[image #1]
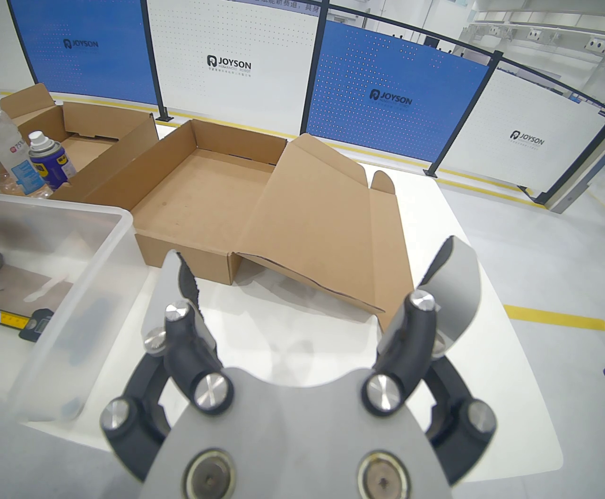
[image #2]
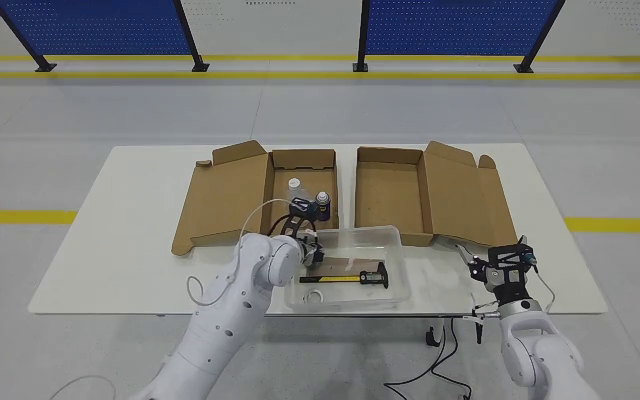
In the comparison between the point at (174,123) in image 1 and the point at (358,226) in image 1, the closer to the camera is the point at (358,226) in image 1.
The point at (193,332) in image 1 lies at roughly 71 millimetres from the camera.
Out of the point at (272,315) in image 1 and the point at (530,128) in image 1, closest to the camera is the point at (272,315) in image 1.
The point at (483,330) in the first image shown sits 320 millimetres from the camera.
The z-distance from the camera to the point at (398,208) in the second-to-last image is 480 millimetres.
